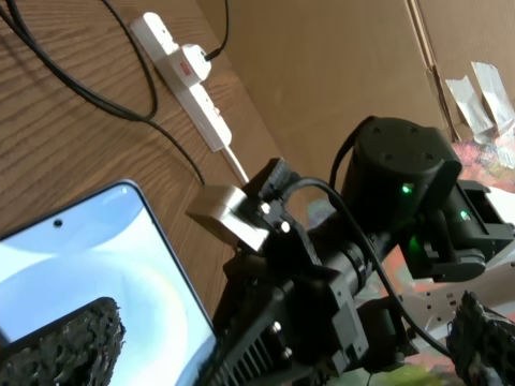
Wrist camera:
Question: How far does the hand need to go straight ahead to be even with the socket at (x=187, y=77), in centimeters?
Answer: 41 centimeters

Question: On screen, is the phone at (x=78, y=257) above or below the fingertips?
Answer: above

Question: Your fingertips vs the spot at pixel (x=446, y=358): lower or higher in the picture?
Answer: higher

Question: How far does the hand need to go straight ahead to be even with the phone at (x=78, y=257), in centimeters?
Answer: 5 centimeters

